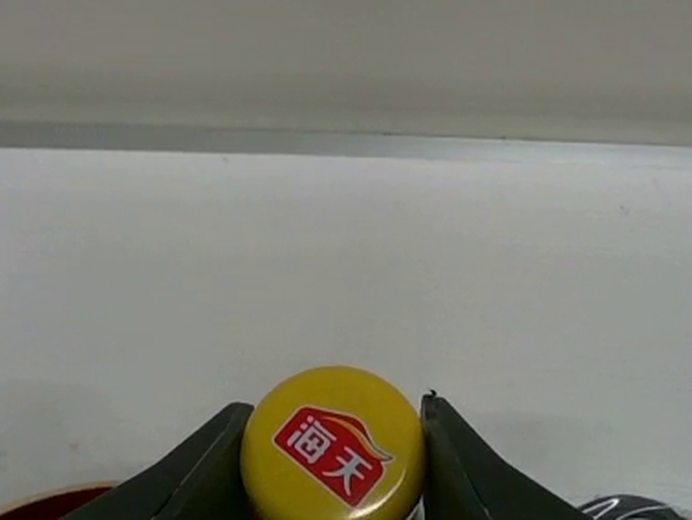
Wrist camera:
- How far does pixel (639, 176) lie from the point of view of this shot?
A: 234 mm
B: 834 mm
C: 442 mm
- C
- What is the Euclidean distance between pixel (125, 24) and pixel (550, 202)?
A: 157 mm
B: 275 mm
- B
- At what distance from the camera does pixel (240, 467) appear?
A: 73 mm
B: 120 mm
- B
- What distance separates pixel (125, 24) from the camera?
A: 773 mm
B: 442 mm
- B
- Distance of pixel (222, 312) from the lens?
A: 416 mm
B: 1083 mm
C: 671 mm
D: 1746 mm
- A
